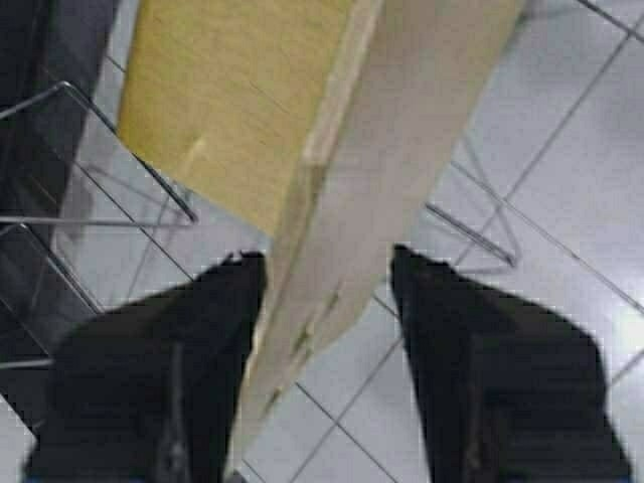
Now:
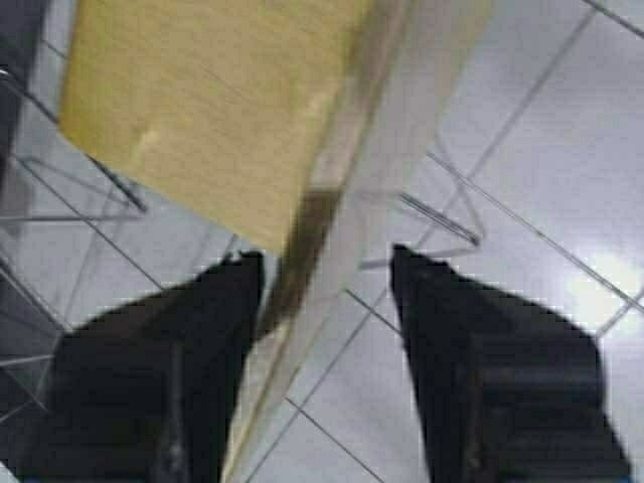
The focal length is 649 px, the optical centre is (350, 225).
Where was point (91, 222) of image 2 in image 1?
[145, 230]
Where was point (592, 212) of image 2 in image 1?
[629, 237]
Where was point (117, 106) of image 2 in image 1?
[170, 116]
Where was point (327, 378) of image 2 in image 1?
[362, 392]
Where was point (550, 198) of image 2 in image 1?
[587, 222]
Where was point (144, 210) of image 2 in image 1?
[194, 219]
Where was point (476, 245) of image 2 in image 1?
[512, 265]
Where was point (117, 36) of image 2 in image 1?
[173, 52]
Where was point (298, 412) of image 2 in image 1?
[334, 425]
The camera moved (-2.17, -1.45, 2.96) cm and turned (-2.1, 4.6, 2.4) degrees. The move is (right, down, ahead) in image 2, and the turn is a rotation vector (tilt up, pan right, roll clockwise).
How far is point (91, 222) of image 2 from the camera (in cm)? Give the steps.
Same point in image 1: (145, 230)
Lens distortion: small
Without the rotation = (145, 230) rotated by (2.1, -4.6, -2.4) degrees = (86, 216)
Parallax in y = 216 − 222 = -6 px, too small to triangulate
Depth ≈ 134.5 cm
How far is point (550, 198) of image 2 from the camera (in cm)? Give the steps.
Same point in image 1: (587, 222)
Lens distortion: small
Without the rotation = (587, 222) rotated by (2.1, -4.6, -2.4) degrees = (529, 190)
Parallax in x = 529 − 550 = -21 px
Pixels from centre = 529 − 350 = 179 px
Depth = (focal length × move right − pixels from centre × move ahead) ÷ parallax = (649 × (-2.17) − 179 × 2.96) ÷ (-21) = (-1408.33 − 529.84) ÷ (-21) = -1938.17 ÷ (-21) = 92.3 cm
